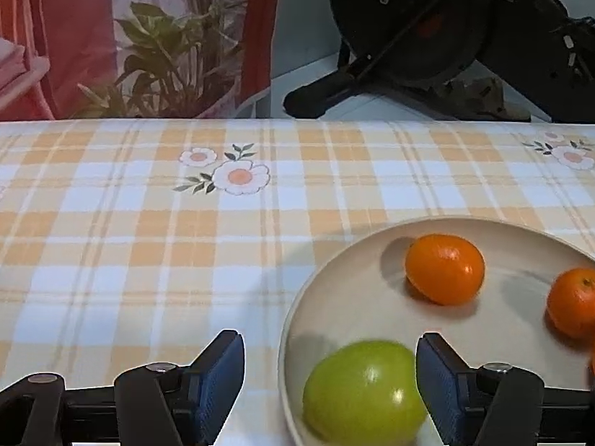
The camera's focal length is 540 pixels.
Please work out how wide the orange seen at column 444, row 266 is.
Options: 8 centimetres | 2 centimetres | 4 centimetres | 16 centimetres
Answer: 4 centimetres
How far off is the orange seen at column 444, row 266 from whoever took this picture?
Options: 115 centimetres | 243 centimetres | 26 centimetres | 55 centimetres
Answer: 26 centimetres
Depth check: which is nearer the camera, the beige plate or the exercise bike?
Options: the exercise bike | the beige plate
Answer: the beige plate
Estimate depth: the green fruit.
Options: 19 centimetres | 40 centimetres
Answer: 19 centimetres
